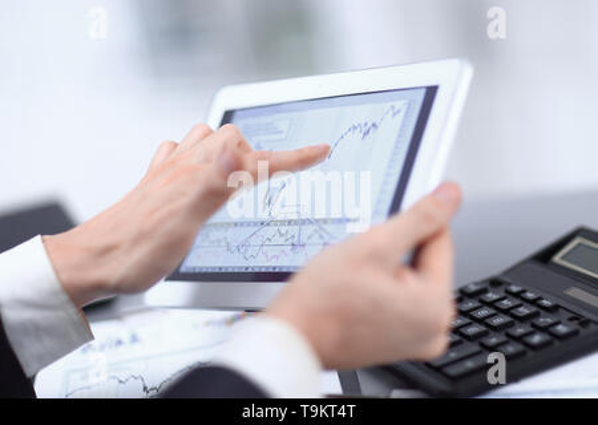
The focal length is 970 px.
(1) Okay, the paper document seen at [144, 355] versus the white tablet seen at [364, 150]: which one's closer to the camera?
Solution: The white tablet
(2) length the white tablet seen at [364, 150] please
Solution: Around 24.9 cm
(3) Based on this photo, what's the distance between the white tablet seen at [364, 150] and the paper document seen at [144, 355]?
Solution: Around 22.5 cm
